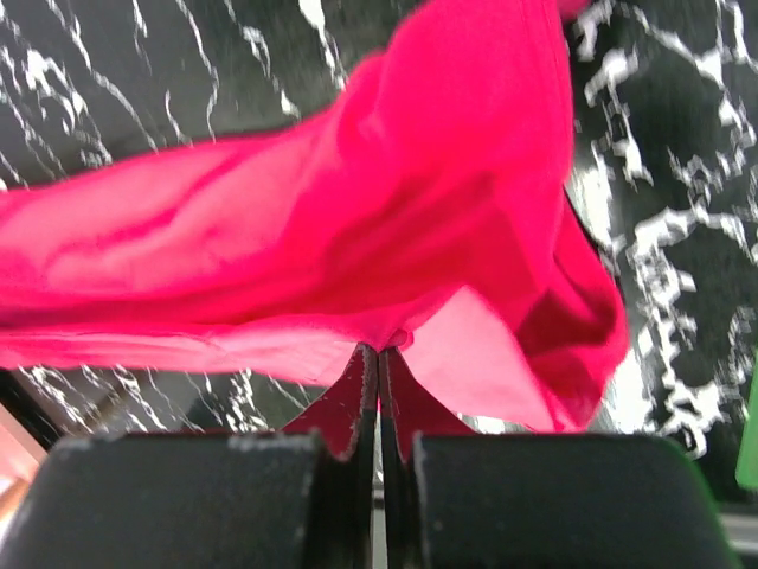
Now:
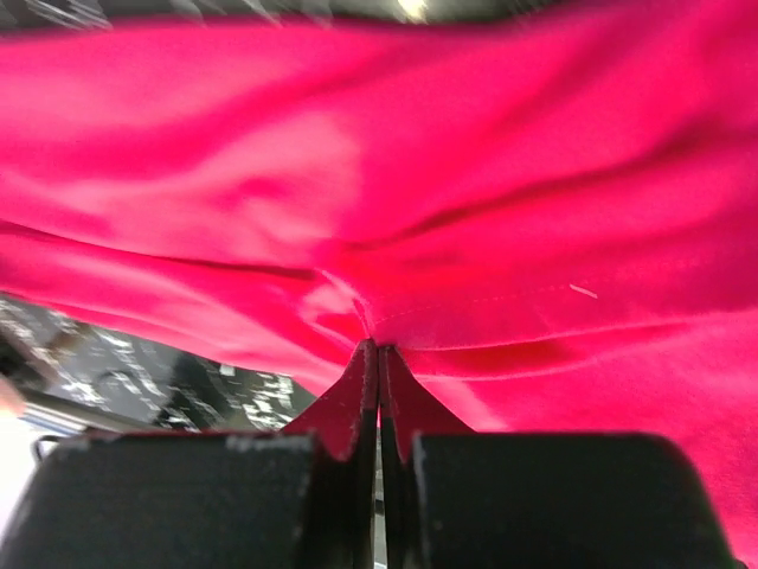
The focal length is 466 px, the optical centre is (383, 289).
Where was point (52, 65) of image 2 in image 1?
[85, 184]
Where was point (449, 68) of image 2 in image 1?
[270, 152]
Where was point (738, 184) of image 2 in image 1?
[399, 181]
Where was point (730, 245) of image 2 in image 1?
[412, 212]
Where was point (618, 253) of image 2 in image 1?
[375, 229]
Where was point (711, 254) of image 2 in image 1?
[408, 218]
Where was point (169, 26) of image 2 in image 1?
[144, 154]
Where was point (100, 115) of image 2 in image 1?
[111, 207]
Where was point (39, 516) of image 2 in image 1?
on the gripper
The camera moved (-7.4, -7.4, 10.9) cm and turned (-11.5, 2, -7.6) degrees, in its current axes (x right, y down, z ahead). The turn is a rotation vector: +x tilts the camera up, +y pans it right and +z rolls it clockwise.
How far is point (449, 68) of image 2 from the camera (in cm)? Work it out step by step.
Same point in image 1: (270, 152)
Lens distortion: small
With the camera's turn undone = (270, 152) rotated by (11.5, -2, 7.6) degrees = (269, 24)
Disparity in x = 269 - 449 = -180 px
Pixels from centre = 269 - 383 = -114 px
Depth = (focal length × move right - pixels from centre × move ahead) / disparity = (466 × (-7.4) - (-114) × 10.9) / (-180) = (-3448.4 - (-1242.6)) / (-180) = -2205.8 / (-180) = 12.3 cm
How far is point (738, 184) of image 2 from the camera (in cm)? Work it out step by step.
Same point in image 1: (399, 181)
Lens distortion: small
With the camera's turn undone = (399, 181) rotated by (11.5, -2, 7.6) degrees = (405, 79)
Disparity in x = 405 - 738 = -333 px
Pixels from centre = 405 - 383 = 22 px
Depth = (focal length × move right - pixels from centre × move ahead) / disparity = (466 × (-7.4) - 22 × 10.9) / (-333) = (-3448.4 - 239.8) / (-333) = -3688.2 / (-333) = 11.1 cm
